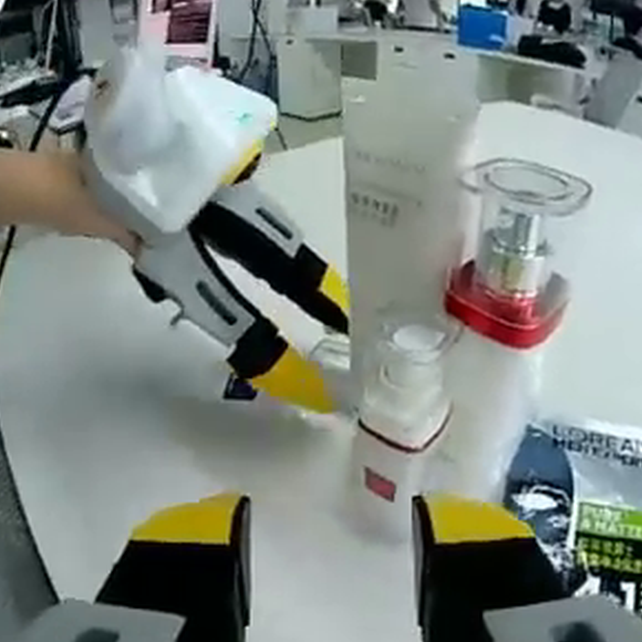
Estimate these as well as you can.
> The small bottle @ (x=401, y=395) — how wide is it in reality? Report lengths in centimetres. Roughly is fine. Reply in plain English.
About 3 cm across.
